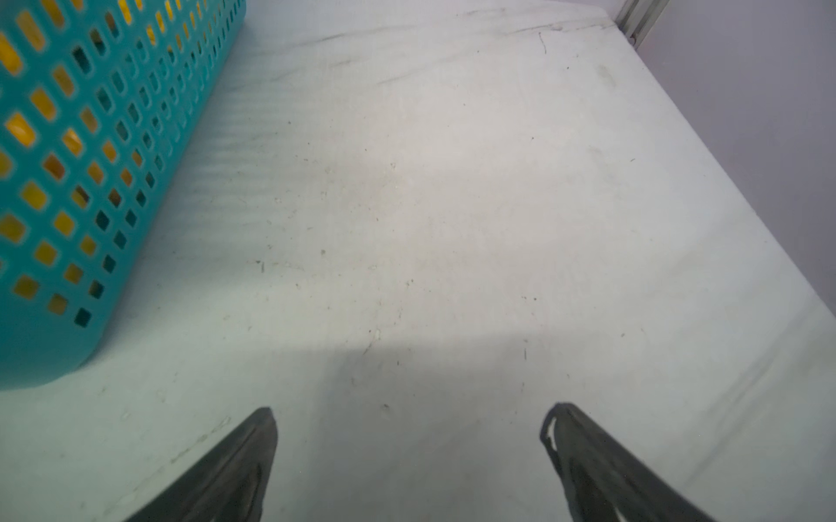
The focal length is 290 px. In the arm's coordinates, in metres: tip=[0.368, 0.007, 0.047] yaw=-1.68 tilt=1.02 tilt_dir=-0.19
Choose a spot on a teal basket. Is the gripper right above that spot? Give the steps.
Teal basket: pixel (68, 181)
Going straight down, the gripper lands at: (404, 428)
Offset right in the image ≈ -0.121 m
Offset up in the image ≈ 0.064 m
Image right, in the arm's axes = (cos(yaw), sin(yaw)) = (cos(-1.68), sin(-1.68)) = (-0.109, -0.994)
Image up, in the arm's axes = (-sin(yaw), cos(yaw)) = (0.994, -0.109)
Move = offset right × image right + offset up × image up = -0.121 × (-0.109, -0.994) + 0.064 × (0.994, -0.109) = (0.077, 0.113) m
Target = tip + move = (0.368, 0.007) + (0.077, 0.113) = (0.445, 0.120) m
Length of the move = √(0.077² + 0.113²) = 0.137 m
Lined up (within 0.02 m)? 0.137 ≥ 0.02, so no
